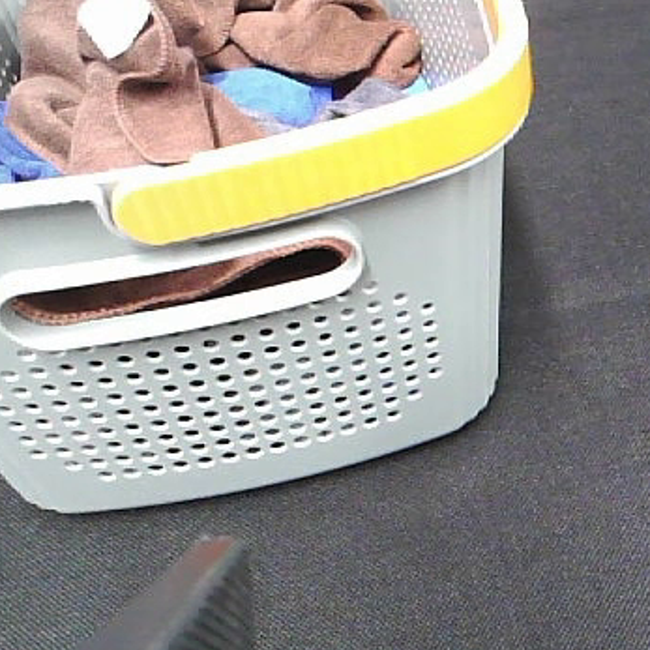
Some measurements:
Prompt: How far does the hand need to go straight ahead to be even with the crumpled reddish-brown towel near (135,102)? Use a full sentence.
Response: The forward offset of the crumpled reddish-brown towel near (135,102) from the gripper's fingertips along the gripper's axis is 34.2 centimetres.

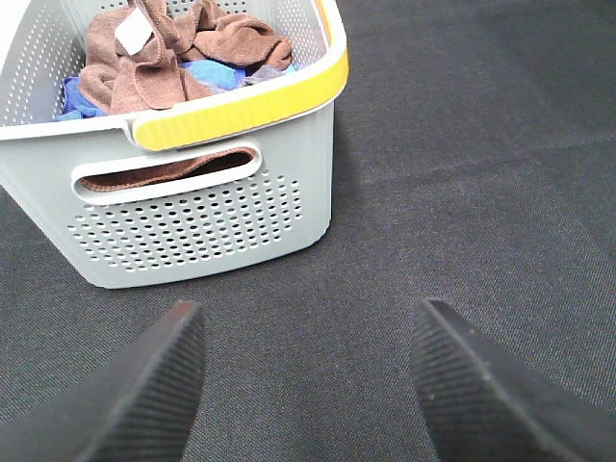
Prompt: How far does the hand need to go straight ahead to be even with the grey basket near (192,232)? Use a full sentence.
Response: The forward offset of the grey basket near (192,232) from the gripper's fingertips along the gripper's axis is 23.4 centimetres.

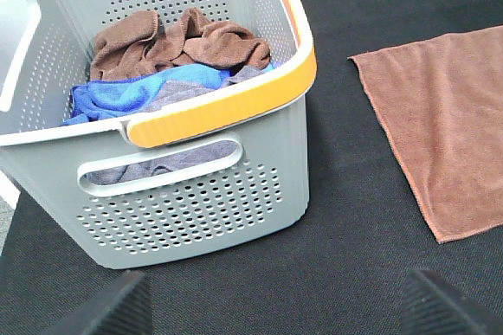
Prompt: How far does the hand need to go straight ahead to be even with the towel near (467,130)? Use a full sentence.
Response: The forward offset of the towel near (467,130) from the gripper's fingertips along the gripper's axis is 37.5 centimetres.

